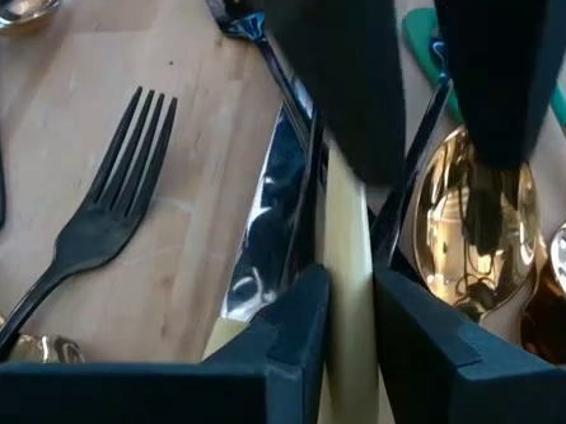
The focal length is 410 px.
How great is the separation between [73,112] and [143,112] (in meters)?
0.037

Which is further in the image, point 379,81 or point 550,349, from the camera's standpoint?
point 550,349

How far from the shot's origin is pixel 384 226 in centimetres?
12.5

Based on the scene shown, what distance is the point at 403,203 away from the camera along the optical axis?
0.421 feet

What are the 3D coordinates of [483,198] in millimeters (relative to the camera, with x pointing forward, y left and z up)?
(113, -57, 4)

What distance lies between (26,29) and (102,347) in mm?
164

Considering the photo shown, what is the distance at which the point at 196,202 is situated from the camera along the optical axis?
0.148 metres

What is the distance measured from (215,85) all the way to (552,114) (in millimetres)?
128

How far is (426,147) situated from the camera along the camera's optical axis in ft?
0.455

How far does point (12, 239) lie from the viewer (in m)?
0.155

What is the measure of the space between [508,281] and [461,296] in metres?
0.014

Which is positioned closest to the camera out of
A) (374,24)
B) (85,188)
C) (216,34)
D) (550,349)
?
(374,24)

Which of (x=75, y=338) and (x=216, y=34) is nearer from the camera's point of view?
(x=75, y=338)

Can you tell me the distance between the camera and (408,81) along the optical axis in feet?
0.515

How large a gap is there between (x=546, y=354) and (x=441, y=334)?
0.057 meters

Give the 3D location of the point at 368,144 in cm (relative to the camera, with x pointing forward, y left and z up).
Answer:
(8.1, -1.7, 1.4)

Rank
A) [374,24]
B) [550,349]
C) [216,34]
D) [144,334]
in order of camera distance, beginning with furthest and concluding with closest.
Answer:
[216,34], [144,334], [550,349], [374,24]

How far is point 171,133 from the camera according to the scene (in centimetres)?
16.5

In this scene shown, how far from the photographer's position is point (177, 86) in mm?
176

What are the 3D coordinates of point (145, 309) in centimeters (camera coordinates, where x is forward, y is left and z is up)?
(13.4, 4.4, -3.1)

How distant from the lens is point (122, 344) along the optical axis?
12.9 centimetres

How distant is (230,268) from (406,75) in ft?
0.328
